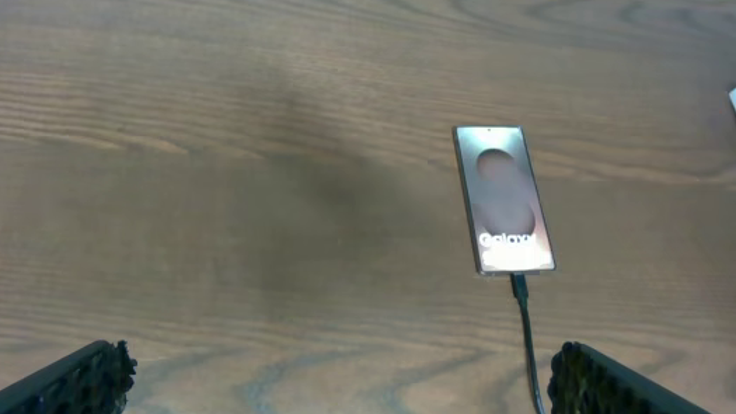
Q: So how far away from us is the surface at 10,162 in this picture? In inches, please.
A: 15.6 in.
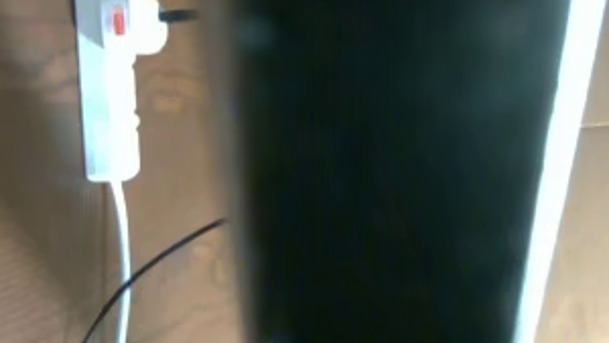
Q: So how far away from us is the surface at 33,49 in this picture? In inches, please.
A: 18.8 in.
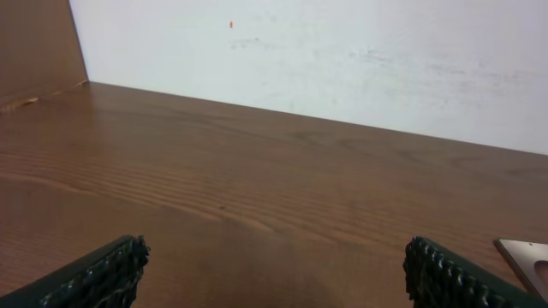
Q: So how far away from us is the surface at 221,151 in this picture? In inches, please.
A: 18.0 in.
